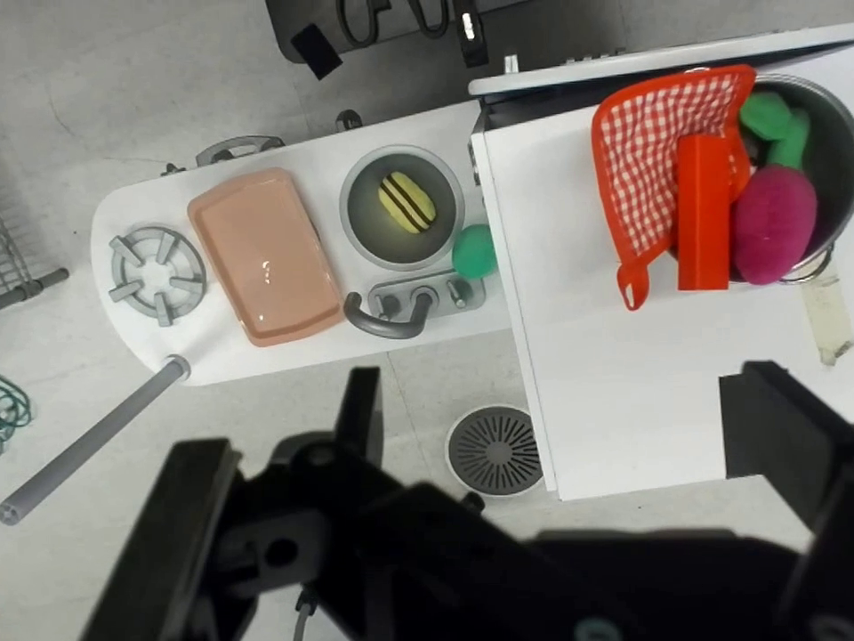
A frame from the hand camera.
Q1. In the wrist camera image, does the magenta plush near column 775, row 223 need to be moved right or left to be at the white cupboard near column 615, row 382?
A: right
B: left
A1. B

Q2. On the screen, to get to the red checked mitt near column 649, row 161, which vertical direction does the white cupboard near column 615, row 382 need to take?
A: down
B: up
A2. B

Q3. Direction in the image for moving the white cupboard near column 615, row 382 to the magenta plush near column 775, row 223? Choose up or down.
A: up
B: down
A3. A

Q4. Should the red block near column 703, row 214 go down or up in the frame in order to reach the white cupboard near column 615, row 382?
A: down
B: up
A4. A

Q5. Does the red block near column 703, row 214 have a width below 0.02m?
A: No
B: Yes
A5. A

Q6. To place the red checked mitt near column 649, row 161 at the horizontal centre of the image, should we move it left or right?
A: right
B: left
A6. B

